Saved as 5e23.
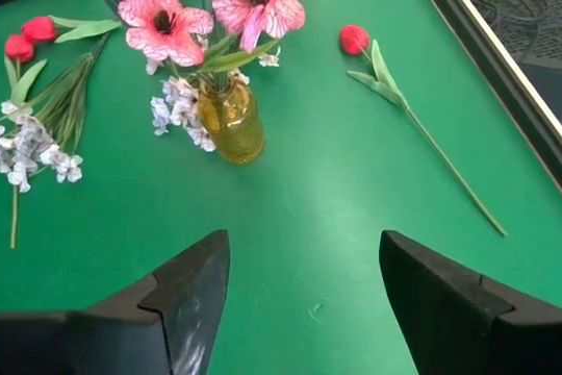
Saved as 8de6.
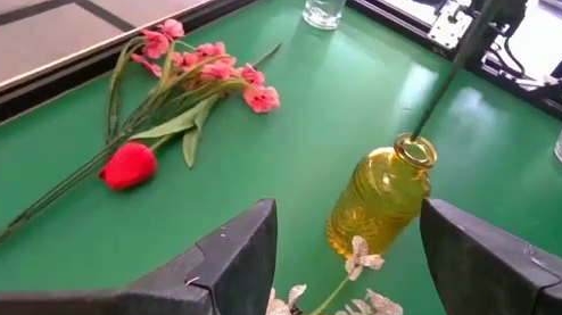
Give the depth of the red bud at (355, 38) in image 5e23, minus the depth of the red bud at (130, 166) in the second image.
5.3 in
